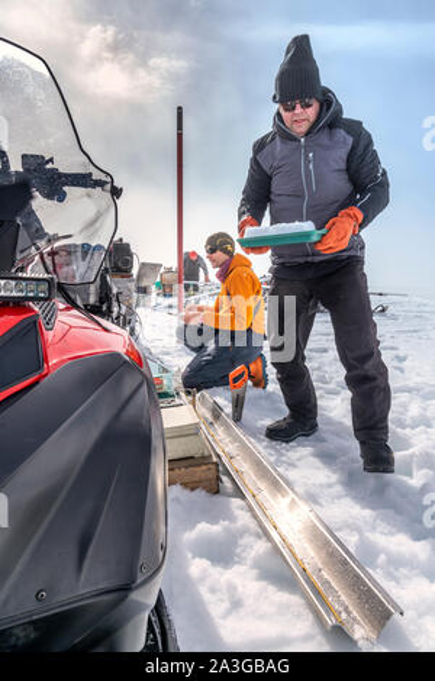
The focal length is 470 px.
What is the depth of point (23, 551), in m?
0.850
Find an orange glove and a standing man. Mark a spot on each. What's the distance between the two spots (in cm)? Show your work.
Orange glove: at (340, 231), depth: about 202.4 cm
Standing man: at (331, 265), depth: about 227.3 cm
Difference in the image plane: about 11.1 cm
Depth difference = 227.3 - 202.4 = 24.9 cm
Total distance = sqrt(difference in the image plane^2 + depth difference^2) = sqrt(11.1^2 + 24.9^2) = 27.3 cm
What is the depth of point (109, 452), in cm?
91.7
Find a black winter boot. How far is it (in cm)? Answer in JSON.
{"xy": [290, 429], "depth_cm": 250.0}
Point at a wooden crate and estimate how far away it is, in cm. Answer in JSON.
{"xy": [196, 473], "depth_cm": 191.2}
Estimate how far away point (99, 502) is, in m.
0.891
